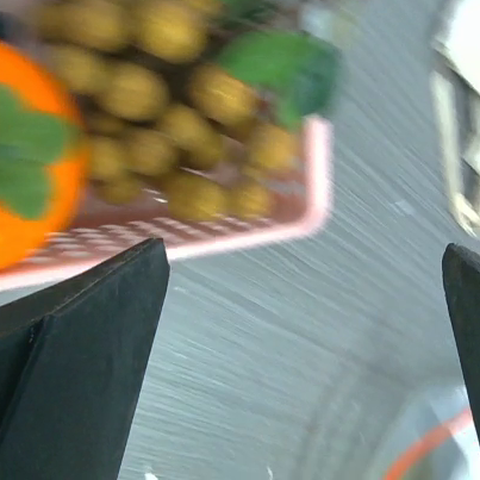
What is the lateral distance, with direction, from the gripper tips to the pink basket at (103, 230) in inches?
4.2 inches left

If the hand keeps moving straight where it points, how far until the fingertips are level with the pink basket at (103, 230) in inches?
2.2 inches

